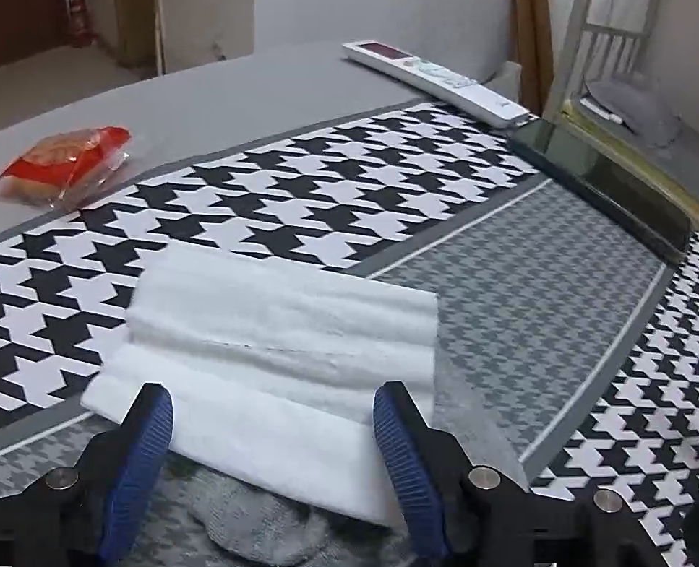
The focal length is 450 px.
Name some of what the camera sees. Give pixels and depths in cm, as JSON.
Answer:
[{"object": "red snack packet", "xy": [67, 165], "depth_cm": 20.3}, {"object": "remote", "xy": [436, 78], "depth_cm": 35.4}, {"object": "houndstooth table mat", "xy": [522, 309], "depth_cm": 20.4}, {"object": "grey sock", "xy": [262, 526], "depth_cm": 11.0}, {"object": "folded white sock", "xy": [284, 352], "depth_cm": 13.7}]

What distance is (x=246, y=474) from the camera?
0.114 meters

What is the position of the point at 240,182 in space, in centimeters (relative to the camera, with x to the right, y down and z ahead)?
(-6.1, -5.8, 24.3)

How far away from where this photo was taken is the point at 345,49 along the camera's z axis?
0.402m

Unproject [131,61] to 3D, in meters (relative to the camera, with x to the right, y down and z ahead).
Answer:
(-1.247, -1.336, 2.173)

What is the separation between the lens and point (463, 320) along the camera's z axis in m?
0.195

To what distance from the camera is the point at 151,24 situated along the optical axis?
2.065 metres

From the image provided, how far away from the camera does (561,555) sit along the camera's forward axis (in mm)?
66

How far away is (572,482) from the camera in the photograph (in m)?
0.146

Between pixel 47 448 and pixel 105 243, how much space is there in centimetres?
11.0

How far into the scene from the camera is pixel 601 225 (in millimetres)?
267

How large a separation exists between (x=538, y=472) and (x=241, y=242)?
166mm

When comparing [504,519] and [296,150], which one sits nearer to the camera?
[504,519]

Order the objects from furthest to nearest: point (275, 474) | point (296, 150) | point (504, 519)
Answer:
1. point (296, 150)
2. point (275, 474)
3. point (504, 519)

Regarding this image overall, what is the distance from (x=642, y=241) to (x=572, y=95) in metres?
1.243

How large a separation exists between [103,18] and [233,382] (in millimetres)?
3148

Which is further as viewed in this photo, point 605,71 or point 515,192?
point 605,71

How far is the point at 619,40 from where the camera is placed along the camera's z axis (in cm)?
132.7
